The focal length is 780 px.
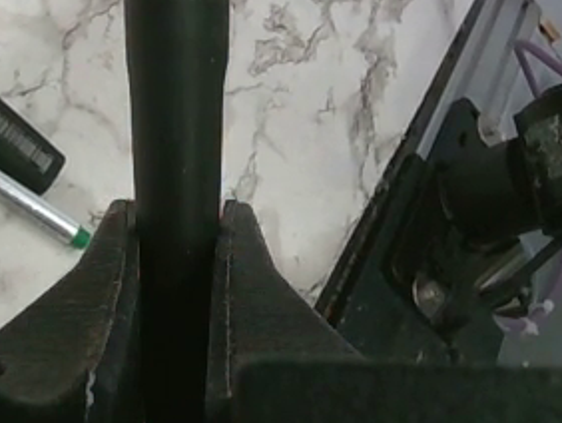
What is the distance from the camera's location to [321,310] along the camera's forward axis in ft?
1.488

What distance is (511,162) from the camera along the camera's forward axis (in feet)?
1.686

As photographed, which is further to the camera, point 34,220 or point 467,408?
point 34,220

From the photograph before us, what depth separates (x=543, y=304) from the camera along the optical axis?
610mm

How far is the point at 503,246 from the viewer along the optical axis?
557 mm

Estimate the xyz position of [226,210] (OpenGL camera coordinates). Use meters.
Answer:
(-0.010, 0.000, -0.138)

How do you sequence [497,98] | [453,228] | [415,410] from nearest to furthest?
[415,410], [453,228], [497,98]

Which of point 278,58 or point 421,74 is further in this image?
point 421,74

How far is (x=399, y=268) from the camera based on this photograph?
49.8 centimetres

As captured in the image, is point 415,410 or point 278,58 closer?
point 415,410

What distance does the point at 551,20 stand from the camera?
2.568 ft

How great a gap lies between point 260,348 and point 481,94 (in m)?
0.606

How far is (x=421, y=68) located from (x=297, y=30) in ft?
0.450

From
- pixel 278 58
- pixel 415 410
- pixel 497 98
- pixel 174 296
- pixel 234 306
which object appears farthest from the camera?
pixel 497 98

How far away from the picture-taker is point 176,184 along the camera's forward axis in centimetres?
11.9

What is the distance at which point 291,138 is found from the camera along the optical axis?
47.5 centimetres

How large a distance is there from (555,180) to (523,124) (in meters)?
0.043

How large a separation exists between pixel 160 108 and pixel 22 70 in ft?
0.861

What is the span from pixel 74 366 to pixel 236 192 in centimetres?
35.4

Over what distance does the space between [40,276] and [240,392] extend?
0.316m

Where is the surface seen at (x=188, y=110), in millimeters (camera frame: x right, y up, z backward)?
(-14, 15, -116)

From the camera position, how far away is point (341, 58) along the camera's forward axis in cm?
53.5

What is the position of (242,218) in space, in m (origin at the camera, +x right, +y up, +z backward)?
(-0.007, -0.001, -0.136)
